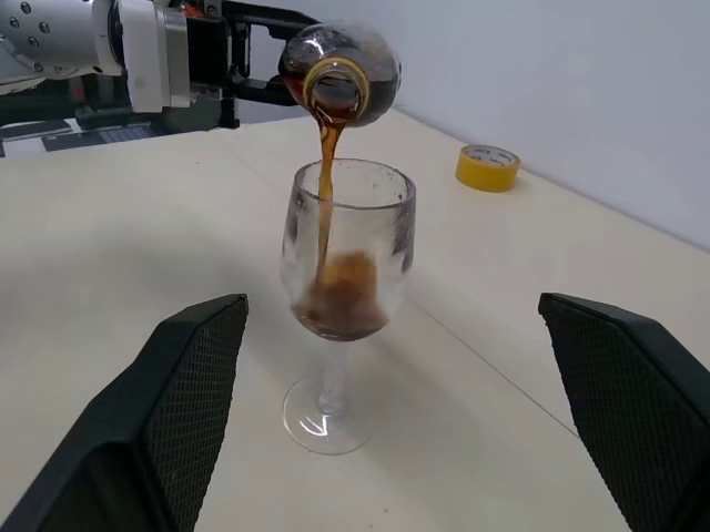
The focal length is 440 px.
For the yellow tape roll, the width is 8.3 cm.
In terms of distance to the camera, between the stem and the bottle the larger belongs to the stem.
The estimated depth of the yellow tape roll from the camera is 59.8 cm.
